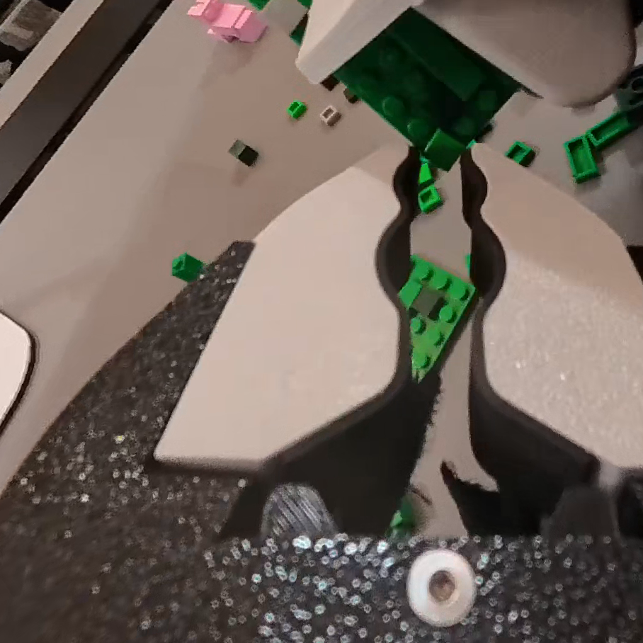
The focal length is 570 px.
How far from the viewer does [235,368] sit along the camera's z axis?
0.264 feet

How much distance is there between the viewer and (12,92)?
0.506 meters

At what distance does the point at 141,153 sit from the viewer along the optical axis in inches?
13.40

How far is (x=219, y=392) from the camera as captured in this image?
78mm

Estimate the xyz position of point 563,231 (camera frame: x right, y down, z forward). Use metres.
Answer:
(0.042, -0.015, 0.091)

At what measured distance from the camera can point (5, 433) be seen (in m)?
0.316

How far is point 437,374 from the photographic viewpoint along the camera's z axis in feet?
0.587

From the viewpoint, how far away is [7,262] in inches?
15.14

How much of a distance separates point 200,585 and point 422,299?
13.9 centimetres

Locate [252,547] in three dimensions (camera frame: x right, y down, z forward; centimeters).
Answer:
(-0.5, 1.9, 6.0)

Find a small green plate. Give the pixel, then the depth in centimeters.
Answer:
(436,306), 18.3 centimeters

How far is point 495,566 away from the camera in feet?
0.181
